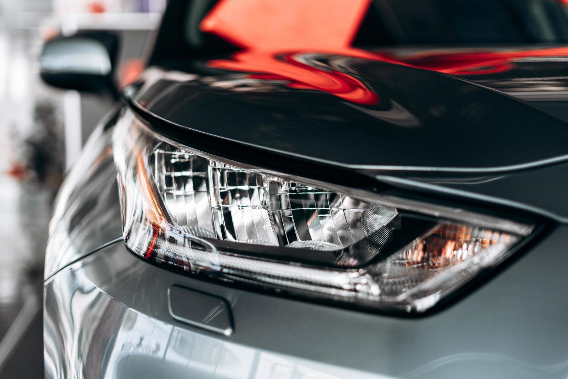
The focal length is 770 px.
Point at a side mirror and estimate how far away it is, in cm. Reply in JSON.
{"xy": [81, 63], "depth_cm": 205.7}
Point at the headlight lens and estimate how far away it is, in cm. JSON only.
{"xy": [295, 228], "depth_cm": 111.9}
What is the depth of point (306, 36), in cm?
205.9
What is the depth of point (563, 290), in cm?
99.0
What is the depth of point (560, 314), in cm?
98.3
